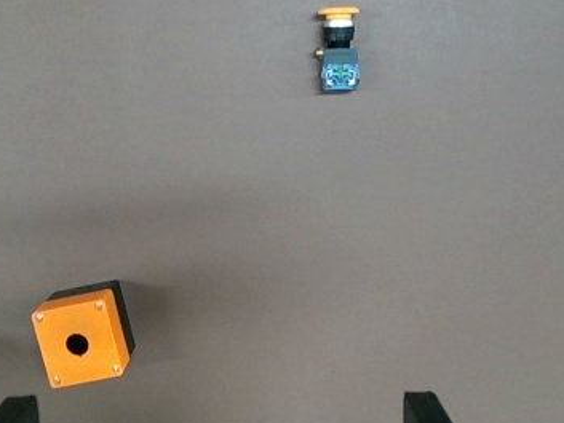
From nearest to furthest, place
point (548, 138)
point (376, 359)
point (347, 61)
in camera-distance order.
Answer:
point (347, 61)
point (548, 138)
point (376, 359)

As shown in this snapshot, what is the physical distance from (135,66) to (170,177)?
0.376ft

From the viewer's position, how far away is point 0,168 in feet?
1.991

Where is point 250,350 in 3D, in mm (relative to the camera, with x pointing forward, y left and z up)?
(653, 34, -144)

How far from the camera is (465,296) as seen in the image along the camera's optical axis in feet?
2.121

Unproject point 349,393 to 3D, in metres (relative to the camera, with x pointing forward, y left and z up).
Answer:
(0.665, -0.070, -0.192)

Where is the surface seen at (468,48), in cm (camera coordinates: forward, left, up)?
(59.6, -18.1, 15.8)

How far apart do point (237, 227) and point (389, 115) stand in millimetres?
187

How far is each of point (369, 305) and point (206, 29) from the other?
32.3 centimetres

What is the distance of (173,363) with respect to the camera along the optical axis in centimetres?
65.4

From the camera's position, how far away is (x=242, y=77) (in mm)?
596

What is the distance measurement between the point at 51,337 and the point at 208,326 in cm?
15.5

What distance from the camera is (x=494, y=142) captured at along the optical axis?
615 mm

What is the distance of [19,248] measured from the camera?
0.624 metres

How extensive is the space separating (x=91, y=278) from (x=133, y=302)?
4.9 cm

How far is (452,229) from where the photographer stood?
24.88 inches

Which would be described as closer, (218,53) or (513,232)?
(218,53)

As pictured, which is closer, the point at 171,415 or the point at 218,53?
the point at 218,53

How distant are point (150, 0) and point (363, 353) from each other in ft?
1.363

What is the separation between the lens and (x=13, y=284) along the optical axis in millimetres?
631

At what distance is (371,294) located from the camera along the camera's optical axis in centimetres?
64.4

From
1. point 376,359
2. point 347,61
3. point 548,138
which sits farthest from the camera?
point 376,359

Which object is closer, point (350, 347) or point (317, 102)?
point (317, 102)
